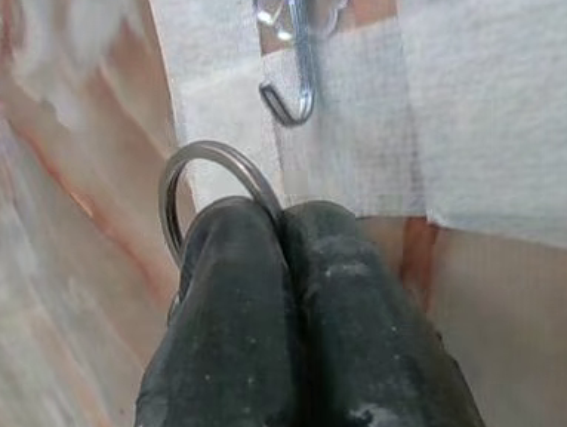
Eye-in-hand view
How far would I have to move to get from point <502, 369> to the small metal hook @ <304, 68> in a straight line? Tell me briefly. Going straight from point <502, 369> to the small metal hook @ <304, 68> covers 6.4cm.
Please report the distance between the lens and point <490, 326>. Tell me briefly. Seen from the camera, point <490, 326> lies at a depth of 10.2cm.
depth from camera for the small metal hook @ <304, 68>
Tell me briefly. Measured from the camera, the small metal hook @ <304, 68> is 11.3cm away.
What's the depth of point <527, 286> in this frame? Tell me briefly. From the lens, point <527, 286> is about 9.5cm away.
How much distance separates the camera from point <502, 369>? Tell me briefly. The estimated depth of point <502, 369> from the camera is 10.3cm.
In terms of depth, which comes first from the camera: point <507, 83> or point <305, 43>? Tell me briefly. Between point <507, 83> and point <305, 43>, the one closer to the camera is point <507, 83>.
